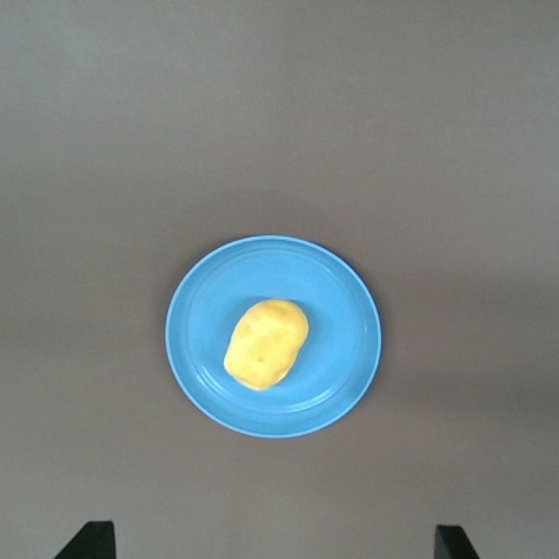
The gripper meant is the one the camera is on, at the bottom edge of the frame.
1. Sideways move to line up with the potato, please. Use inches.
1.0 inches left.
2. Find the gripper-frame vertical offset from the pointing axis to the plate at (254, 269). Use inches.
3.3 inches up.
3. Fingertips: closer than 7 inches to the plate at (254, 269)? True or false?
False.
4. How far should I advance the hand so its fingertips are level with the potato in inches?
12.4 inches.
